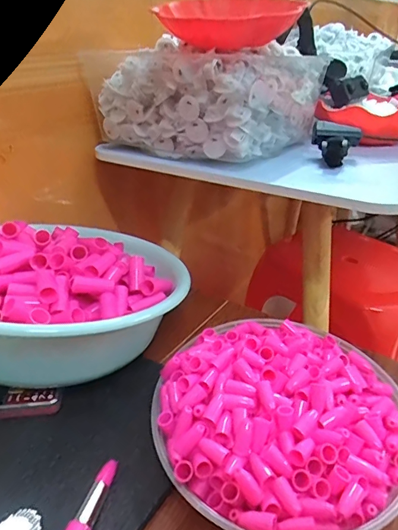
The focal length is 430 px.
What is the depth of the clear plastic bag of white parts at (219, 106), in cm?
66.5
